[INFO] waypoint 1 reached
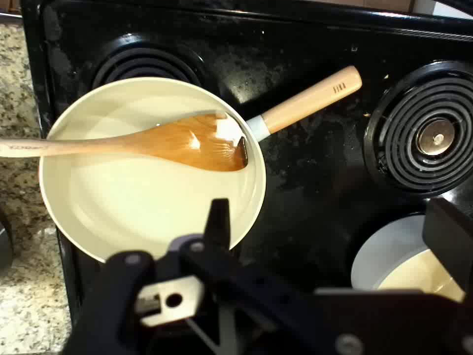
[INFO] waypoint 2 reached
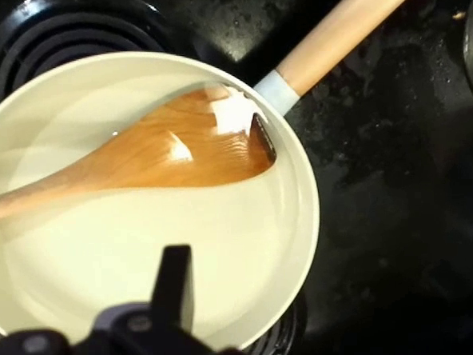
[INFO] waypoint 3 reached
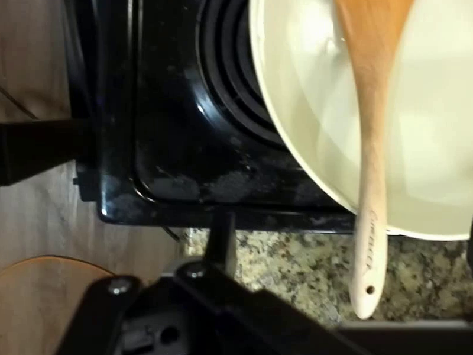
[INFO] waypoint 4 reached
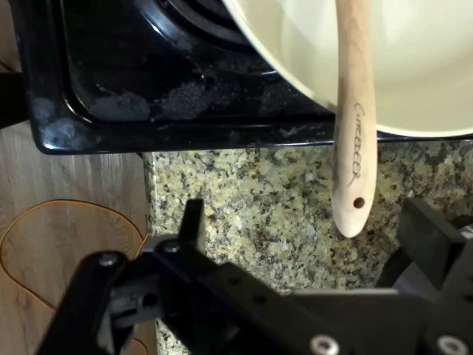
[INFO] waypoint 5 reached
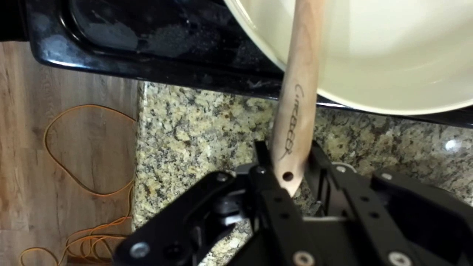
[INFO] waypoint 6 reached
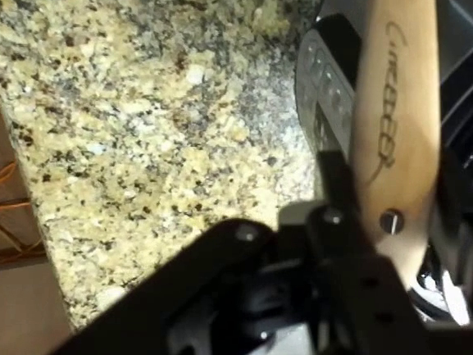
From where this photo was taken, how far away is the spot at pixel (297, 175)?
0.510 meters
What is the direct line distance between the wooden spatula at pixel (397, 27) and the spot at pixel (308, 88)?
0.205 meters
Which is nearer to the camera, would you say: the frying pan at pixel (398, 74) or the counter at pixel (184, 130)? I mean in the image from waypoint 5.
The frying pan
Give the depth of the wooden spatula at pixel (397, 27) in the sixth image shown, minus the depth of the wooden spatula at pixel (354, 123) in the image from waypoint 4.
-0.026 meters
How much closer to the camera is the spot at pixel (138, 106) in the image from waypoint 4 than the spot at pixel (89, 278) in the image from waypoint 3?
1.061 meters
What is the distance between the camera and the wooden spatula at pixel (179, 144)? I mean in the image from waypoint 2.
0.469 meters
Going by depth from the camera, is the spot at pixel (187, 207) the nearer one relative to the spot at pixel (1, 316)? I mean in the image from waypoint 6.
Yep
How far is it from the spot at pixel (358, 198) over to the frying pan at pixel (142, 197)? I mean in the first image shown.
0.350 meters
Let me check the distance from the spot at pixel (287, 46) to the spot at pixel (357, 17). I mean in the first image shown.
0.102 meters
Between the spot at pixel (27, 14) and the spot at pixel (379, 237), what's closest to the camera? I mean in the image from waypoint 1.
The spot at pixel (27, 14)
